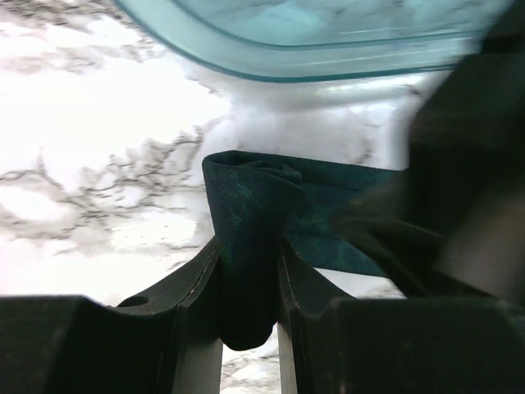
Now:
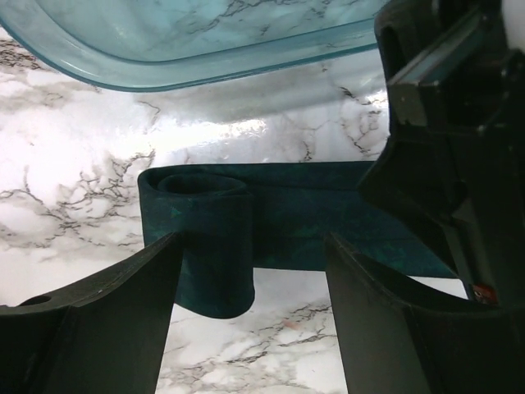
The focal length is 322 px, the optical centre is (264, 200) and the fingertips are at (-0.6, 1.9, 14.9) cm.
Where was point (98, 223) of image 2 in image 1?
[128, 214]
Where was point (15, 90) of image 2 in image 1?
[31, 49]
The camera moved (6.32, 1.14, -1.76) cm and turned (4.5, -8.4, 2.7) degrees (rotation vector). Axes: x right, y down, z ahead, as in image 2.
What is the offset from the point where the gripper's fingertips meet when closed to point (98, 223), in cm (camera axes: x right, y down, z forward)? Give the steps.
Same point in image 1: (128, 214)
Lens distortion: small
Without the rotation = (128, 214) rotated by (-4.5, 8.4, -2.7) degrees = (181, 243)
Parallax in x = 181 - 98 = 83 px
Pixels from centre = 181 - 264 = -83 px
Depth = (focal length * move right - pixels from centre * move ahead) / parallax = (322 * 6.32 - (-83) * (-1.76)) / 83 = (2035.04 - 146.08) / 83 = 1888.96 / 83 = 22.8 cm
Right of the camera = (x - centre x) * depth / focal length = (98 - 264) * 22.8 / 322 = -11.8 cm
Down from the camera = (y - centre y) * depth / focal length = (223 - 200) * 22.8 / 322 = 1.6 cm
Offset = (right, down, depth) - fingertips = (-11.8, 1.6, 22.8) - (-0.6, 1.9, 14.9) = (-11.2, -0.3, 7.9) cm
If I closed now, would that point be between the fingertips? no
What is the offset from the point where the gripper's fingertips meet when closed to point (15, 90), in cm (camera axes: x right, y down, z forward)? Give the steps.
Same point in image 1: (31, 49)
Lens distortion: small
Without the rotation = (31, 49) rotated by (-4.5, 8.4, -2.7) degrees = (97, 99)
Parallax in x = 97 - 15 = 82 px
Pixels from centre = 97 - 264 = -167 px
Depth = (focal length * move right - pixels from centre * move ahead) / parallax = (322 * 6.32 - (-167) * (-1.76)) / 82 = (2035.04 - 293.92) / 82 = 1741.12 / 82 = 21.2 cm
Right of the camera ≈ -16.6 cm
Down from the camera ≈ -7.4 cm
Offset = (right, down, depth) - fingertips = (-16.6, -7.4, 21.2) - (-0.6, 1.9, 14.9) = (-16.0, -9.3, 6.3) cm
If I closed now, would that point be between the fingertips? no
